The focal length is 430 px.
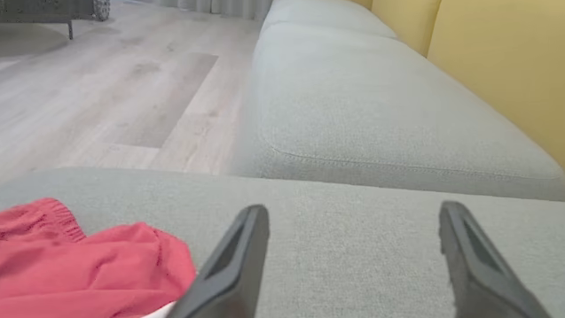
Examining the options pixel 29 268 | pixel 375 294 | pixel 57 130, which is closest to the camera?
pixel 29 268

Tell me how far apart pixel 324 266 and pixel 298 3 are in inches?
76.39

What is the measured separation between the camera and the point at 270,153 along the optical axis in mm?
652

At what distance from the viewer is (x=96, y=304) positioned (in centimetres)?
24.6

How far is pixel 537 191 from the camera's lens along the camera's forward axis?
65.8cm

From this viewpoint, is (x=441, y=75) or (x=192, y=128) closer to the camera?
(x=441, y=75)

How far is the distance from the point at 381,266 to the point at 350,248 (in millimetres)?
32

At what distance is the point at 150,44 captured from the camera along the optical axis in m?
2.465

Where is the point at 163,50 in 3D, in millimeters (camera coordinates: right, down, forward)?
(-607, -567, 2402)

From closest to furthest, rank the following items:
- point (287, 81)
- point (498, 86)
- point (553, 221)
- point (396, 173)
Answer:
point (553, 221)
point (396, 173)
point (287, 81)
point (498, 86)

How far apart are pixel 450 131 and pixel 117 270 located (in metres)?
0.597

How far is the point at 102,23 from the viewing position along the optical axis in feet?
9.244

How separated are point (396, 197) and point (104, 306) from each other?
1.033 ft

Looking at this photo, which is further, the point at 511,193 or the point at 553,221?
the point at 511,193

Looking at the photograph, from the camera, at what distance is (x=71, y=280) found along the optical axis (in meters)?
0.259

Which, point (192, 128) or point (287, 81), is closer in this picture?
point (287, 81)

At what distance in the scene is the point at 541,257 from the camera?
14.16 inches

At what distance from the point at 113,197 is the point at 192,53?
2.101 metres

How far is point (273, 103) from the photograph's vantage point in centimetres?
78.7

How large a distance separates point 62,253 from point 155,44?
7.736 feet

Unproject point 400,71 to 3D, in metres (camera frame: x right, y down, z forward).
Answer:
(0.283, -0.212, 1.022)

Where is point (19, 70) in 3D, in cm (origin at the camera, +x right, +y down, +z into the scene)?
(-100.9, -34.1, 184.1)

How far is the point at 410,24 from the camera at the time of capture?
5.954ft
